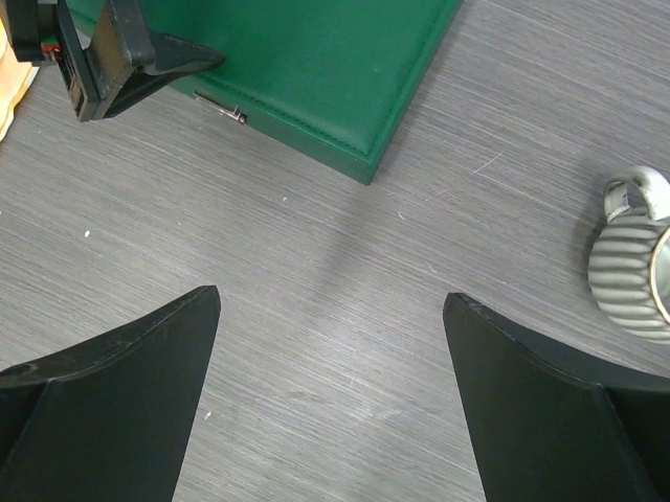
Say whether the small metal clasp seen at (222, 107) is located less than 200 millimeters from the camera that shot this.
No
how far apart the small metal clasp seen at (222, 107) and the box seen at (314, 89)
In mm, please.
It's about 83 millimeters.
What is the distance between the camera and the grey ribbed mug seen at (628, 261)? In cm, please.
Roughly 26.4 centimeters.
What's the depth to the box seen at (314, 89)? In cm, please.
It's 24.5 centimeters away.
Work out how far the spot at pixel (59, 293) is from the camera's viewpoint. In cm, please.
About 35.1 centimeters from the camera.
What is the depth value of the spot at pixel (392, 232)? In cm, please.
33.4 centimeters, roughly.
